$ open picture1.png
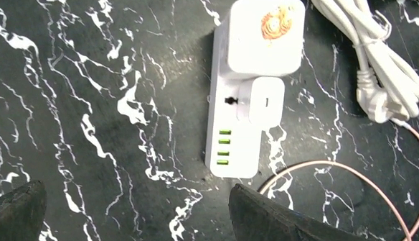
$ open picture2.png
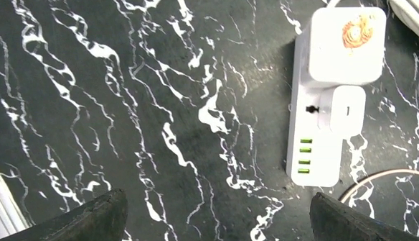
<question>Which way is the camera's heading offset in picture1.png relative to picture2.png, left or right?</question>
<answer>right</answer>
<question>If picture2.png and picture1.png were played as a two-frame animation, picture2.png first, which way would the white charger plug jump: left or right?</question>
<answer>left</answer>
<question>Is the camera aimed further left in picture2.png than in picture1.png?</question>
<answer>yes</answer>
